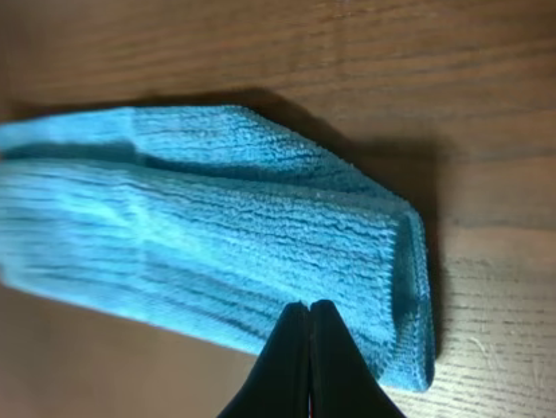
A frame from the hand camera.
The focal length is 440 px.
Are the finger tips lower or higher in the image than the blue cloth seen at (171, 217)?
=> lower
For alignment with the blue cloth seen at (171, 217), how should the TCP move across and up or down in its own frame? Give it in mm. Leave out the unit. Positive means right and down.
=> (-64, 34)
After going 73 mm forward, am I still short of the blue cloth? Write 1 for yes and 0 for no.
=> 1
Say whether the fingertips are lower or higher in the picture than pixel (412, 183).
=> lower
